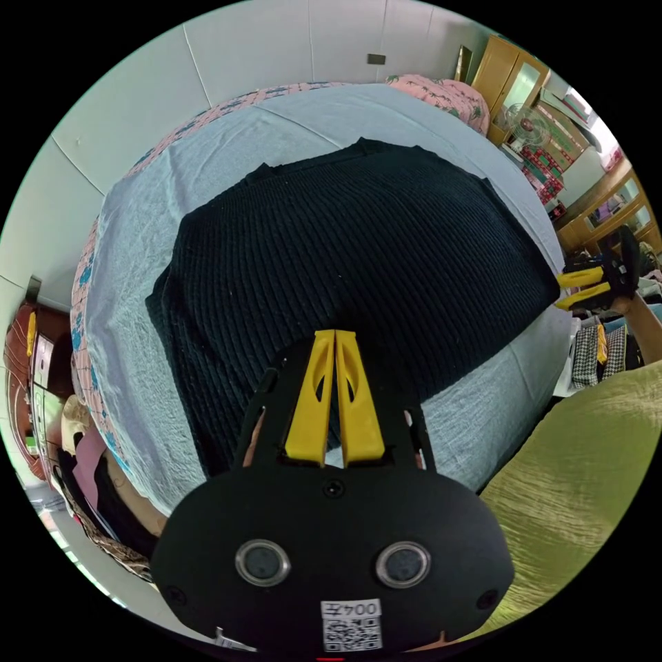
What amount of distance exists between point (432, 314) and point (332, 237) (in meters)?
0.125

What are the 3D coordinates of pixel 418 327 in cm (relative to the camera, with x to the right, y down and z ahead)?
(8.0, -1.0, 17.2)

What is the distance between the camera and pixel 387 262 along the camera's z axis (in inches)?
7.14

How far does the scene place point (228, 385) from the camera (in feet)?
0.534

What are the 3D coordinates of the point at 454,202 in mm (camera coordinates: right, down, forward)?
(169, -187, 200)

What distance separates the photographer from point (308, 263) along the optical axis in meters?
0.179

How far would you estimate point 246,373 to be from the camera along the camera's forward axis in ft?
0.540

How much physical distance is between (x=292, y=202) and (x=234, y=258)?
3.80 inches

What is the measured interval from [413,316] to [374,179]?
19.4 cm

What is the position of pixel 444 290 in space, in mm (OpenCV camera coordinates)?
(114, -48, 178)

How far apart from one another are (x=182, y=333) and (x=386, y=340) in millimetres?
203

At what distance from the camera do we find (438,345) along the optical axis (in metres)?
0.170

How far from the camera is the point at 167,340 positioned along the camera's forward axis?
166 millimetres

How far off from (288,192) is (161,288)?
7.84 inches

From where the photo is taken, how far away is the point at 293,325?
17.1cm

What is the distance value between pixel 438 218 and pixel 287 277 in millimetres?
194

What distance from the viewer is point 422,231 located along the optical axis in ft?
0.614

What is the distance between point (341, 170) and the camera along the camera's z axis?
0.704ft
